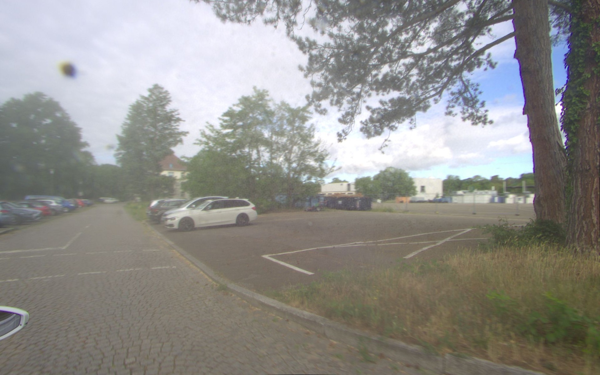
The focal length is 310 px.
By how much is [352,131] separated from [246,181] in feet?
50.4

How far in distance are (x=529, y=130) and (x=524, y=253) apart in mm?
2996

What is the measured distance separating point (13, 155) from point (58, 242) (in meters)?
84.6

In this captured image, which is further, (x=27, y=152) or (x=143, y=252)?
(x=27, y=152)

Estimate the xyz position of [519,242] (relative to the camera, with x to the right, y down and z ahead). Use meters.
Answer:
(5.04, 1.09, 7.06)

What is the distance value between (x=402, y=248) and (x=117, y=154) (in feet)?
285

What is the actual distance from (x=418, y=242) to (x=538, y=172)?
143 inches

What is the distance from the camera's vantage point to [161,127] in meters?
78.0

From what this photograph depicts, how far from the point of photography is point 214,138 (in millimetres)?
25409

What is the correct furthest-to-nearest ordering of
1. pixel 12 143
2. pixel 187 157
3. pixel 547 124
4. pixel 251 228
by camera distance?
pixel 12 143
pixel 187 157
pixel 251 228
pixel 547 124

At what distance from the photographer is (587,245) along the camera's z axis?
6007 mm

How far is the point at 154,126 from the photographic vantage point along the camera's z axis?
78175 millimetres

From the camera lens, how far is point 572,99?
6.11m

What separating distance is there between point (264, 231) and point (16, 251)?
8.13m

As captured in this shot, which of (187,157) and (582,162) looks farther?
(187,157)

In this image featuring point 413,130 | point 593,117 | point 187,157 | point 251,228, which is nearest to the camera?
point 593,117

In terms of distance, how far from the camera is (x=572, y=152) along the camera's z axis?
6264mm

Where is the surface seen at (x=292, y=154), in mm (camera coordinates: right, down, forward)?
(-713, -3442, 28559)

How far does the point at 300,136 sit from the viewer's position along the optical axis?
85.4 ft

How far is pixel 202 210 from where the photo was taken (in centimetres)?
1486

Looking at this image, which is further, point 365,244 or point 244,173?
point 244,173

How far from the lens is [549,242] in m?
6.60

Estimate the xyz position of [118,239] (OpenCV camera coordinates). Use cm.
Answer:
(-685, 169, 1158)
